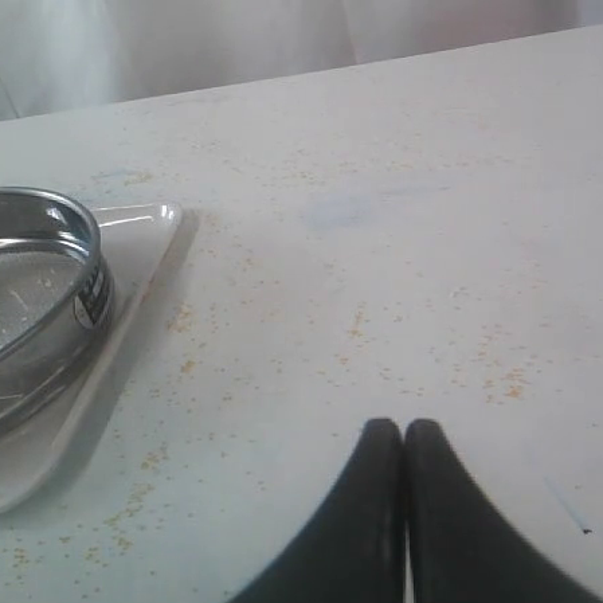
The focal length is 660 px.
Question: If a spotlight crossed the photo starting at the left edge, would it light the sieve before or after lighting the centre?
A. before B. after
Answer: A

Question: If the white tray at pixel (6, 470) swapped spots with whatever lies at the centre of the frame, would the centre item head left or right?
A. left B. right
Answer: A

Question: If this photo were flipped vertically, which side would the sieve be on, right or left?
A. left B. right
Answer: A

